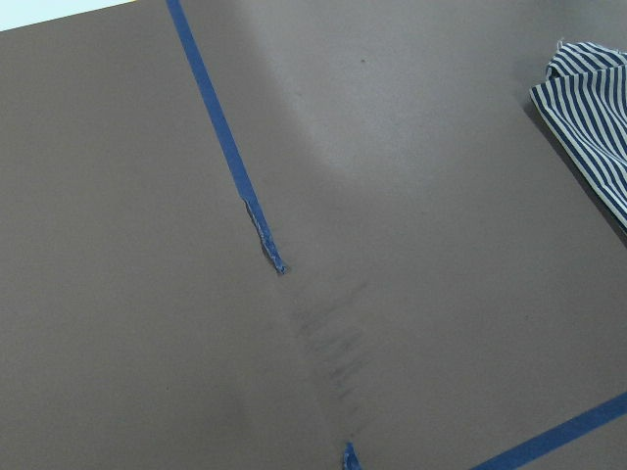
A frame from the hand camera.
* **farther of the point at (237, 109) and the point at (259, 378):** point at (237, 109)
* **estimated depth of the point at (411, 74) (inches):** 14.0
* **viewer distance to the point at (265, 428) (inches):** 9.9
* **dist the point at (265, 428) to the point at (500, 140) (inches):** 10.1
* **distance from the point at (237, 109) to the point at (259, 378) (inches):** 7.5
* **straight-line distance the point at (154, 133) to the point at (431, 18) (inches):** 9.6
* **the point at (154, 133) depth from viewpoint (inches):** 12.7
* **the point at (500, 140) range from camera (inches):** 13.2
